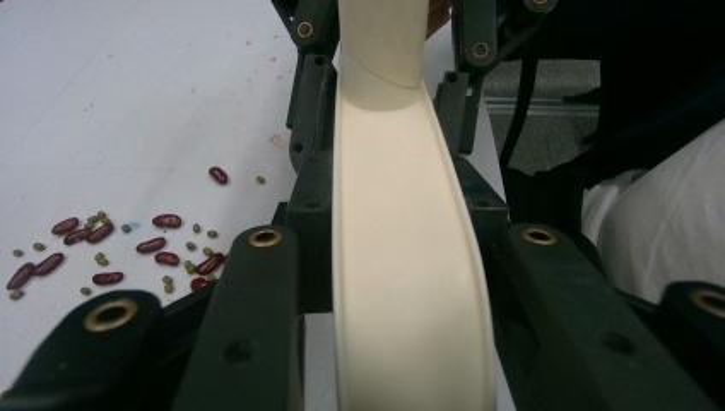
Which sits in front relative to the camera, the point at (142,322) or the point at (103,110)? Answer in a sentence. Depth-wise, of the point at (142,322) and the point at (103,110), the nearer is the point at (142,322).
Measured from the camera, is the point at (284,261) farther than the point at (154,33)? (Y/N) N
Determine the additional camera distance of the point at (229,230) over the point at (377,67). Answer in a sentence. Depth-wise, the point at (229,230) exceeds the point at (377,67) by 4.9 in.
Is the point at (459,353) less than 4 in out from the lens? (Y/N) Y
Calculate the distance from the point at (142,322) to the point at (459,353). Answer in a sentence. Measured in 3D, the distance from the point at (142,322) to the point at (459,353) is 2.0 in.
